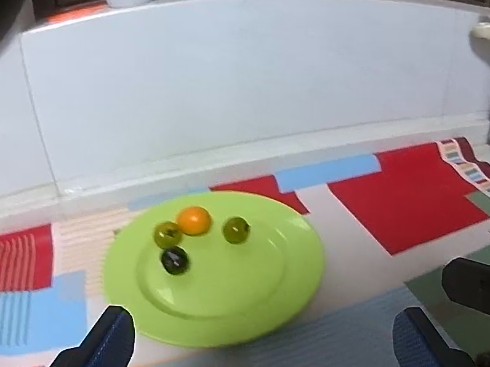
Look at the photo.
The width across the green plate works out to 21 centimeters.
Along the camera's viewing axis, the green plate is 35 centimeters out.
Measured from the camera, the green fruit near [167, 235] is 38 centimeters away.
